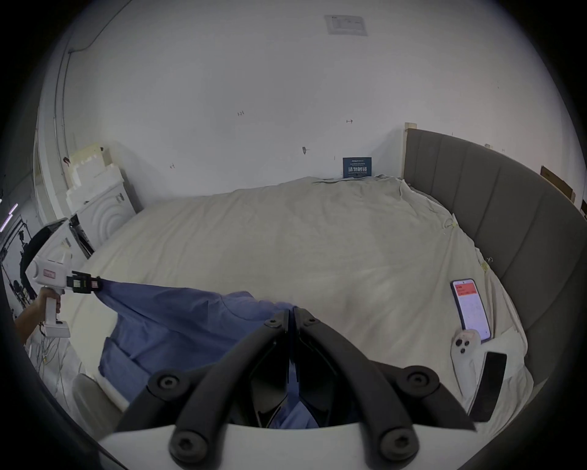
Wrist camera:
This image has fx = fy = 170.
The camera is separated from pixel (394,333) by 25.3 centimetres.
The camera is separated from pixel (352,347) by 6.1 centimetres.
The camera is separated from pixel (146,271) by 47.6 centimetres.
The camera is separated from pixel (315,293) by 35.8 centimetres.
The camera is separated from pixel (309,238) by 50.8 centimetres.
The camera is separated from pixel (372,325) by 27.7 centimetres.
